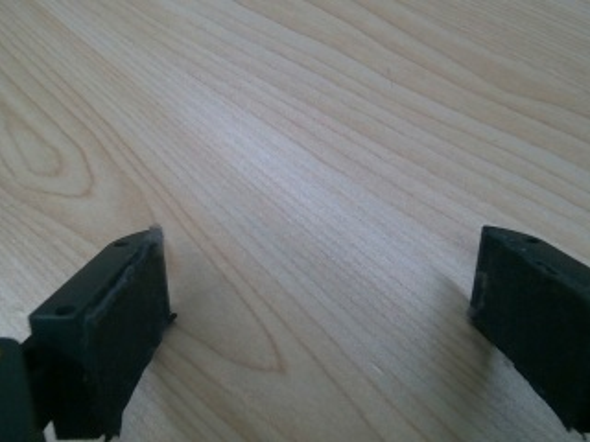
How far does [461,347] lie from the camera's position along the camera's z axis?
0.11 m

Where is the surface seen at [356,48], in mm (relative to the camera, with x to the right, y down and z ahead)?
(24, -68, 159)

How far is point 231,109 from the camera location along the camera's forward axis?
14.2 cm

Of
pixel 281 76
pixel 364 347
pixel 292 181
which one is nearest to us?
pixel 364 347

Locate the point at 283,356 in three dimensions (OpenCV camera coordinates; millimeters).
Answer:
(-3, 35, 103)

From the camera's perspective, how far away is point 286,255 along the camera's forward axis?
0.12m

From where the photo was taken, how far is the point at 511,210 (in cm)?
12.5

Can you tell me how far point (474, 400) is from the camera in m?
0.10

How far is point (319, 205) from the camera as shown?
124 millimetres

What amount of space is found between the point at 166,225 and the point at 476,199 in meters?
0.10

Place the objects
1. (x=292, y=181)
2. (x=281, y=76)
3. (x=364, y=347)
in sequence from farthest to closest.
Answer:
(x=281, y=76) > (x=292, y=181) > (x=364, y=347)

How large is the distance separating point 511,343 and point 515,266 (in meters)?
0.02

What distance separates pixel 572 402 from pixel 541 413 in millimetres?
22

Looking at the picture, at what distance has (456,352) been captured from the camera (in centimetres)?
10.5

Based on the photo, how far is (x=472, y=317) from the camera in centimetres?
10.8

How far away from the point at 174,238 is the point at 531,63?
0.494 feet

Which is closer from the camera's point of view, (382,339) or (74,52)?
(382,339)

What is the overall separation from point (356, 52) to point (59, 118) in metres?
0.11

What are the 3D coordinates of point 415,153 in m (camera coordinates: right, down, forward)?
(0.040, -0.022, 0.135)

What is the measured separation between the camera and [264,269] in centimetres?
11.4

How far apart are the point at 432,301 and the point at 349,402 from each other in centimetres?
3.6

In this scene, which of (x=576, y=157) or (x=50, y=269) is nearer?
(x=50, y=269)
